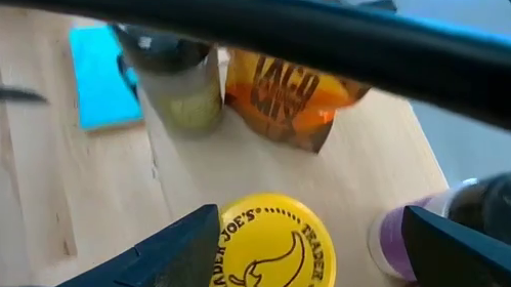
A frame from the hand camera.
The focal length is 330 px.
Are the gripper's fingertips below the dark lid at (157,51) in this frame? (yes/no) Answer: yes
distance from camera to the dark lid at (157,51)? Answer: about 5.2 in
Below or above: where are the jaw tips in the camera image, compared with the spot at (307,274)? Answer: above
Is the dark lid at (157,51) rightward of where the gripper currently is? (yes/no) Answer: no
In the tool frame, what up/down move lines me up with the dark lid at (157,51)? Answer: 2.0 in up
